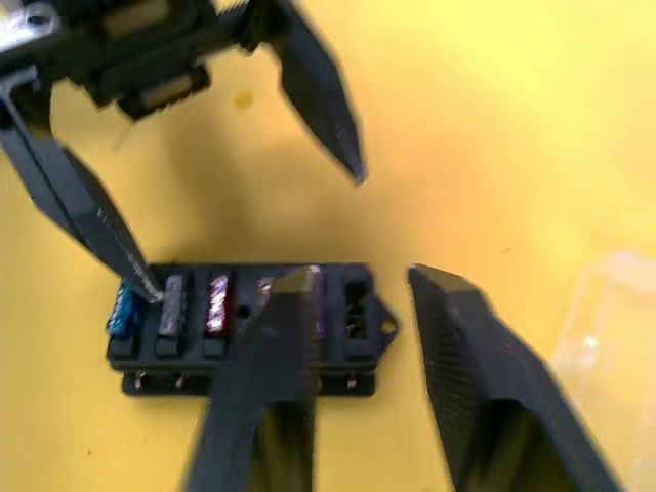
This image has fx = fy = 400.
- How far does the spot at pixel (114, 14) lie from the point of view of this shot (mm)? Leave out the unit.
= 120
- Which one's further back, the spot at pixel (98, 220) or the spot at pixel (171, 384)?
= spot at pixel (171, 384)
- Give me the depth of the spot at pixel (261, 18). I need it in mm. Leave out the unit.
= 146
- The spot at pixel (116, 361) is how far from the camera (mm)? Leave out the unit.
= 138
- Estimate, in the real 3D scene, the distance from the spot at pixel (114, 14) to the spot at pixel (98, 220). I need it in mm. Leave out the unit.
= 63
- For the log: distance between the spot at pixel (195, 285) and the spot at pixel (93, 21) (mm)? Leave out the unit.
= 91
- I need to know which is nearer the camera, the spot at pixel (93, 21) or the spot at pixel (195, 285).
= spot at pixel (93, 21)
